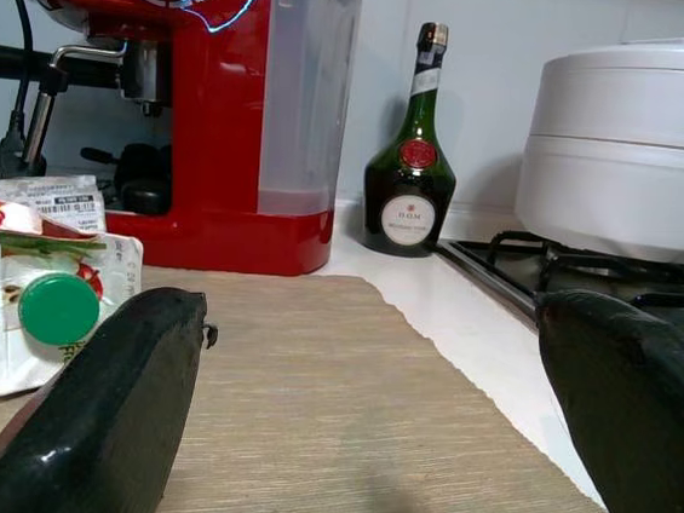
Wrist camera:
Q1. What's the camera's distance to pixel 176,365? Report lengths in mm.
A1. 80

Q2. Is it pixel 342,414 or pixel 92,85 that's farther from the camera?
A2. pixel 92,85

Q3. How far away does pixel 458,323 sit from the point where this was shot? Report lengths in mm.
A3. 356

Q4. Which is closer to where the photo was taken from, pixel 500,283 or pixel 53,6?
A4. pixel 53,6

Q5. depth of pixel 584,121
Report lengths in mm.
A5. 439

